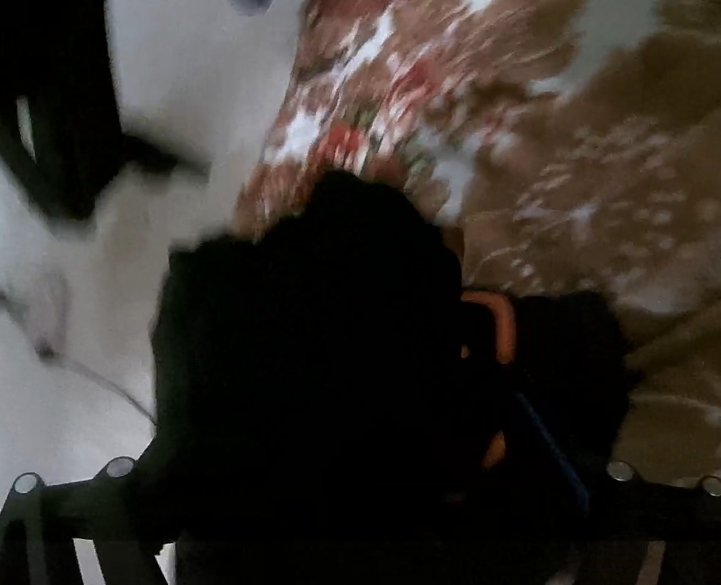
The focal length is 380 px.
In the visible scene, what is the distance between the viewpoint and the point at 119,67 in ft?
1.80

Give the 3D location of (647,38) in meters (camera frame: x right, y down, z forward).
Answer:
(0.147, -0.132, 0.117)

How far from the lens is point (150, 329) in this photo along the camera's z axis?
0.69 meters

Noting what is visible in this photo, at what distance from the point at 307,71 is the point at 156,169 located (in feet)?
2.13

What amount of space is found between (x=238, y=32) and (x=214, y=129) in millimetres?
225

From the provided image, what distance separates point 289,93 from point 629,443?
0.75 m

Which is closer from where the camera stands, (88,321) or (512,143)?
(512,143)

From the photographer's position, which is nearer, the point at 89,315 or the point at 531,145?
the point at 531,145

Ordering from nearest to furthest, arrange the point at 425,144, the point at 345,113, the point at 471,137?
the point at 471,137 → the point at 425,144 → the point at 345,113

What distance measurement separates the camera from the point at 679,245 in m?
0.10

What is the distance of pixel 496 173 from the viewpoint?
220mm

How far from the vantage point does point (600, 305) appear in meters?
0.12

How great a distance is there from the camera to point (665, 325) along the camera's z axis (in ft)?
0.31

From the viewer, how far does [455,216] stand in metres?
0.25

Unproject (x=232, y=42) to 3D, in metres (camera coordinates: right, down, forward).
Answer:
(-0.268, -0.517, 0.623)

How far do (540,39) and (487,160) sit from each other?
107 mm

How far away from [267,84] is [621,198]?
0.73m

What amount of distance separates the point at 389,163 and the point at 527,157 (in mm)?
198

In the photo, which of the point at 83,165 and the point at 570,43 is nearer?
the point at 83,165

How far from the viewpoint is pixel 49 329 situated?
577 mm

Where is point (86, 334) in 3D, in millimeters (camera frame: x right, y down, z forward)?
(-572, 87, 630)

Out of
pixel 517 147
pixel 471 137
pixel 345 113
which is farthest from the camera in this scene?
pixel 345 113

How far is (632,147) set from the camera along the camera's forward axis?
127mm
